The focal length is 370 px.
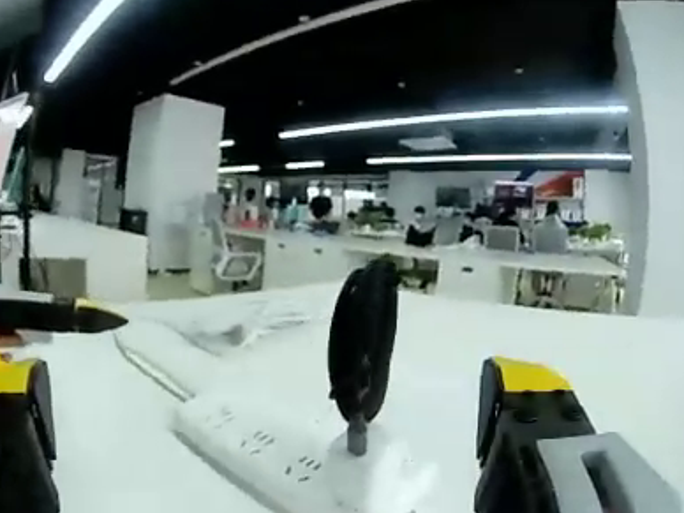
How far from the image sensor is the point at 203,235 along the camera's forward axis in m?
3.67

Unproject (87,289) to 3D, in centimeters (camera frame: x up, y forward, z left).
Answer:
(-24.0, 178.8, 144.1)

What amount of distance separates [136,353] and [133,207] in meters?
4.71

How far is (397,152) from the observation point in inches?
195.59

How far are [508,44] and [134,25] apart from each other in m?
3.69

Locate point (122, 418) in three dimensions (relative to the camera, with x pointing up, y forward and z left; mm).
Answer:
(-161, 282, 193)

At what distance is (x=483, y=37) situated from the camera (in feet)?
9.33

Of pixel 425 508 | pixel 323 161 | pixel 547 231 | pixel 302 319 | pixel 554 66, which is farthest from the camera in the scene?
pixel 323 161

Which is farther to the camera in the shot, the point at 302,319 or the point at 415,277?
the point at 415,277

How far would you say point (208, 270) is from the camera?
3.54 meters

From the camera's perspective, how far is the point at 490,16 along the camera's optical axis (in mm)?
2502

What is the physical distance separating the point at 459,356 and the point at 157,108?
4.92 metres

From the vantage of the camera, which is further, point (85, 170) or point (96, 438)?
point (85, 170)

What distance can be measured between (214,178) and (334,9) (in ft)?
9.30

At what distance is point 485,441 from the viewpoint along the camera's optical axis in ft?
0.30

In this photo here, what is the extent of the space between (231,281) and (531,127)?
172.84 inches

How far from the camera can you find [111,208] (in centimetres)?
469.7

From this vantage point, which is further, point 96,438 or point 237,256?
point 237,256

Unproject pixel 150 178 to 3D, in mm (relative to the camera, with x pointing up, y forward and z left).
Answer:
(950, 4182, 2390)

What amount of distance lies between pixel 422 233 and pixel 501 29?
196.2 cm

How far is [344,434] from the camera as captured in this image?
0.20 metres

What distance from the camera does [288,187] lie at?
5.01 metres

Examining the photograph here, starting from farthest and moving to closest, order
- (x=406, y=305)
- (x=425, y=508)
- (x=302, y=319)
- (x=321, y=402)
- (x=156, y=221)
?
(x=156, y=221)
(x=406, y=305)
(x=302, y=319)
(x=321, y=402)
(x=425, y=508)
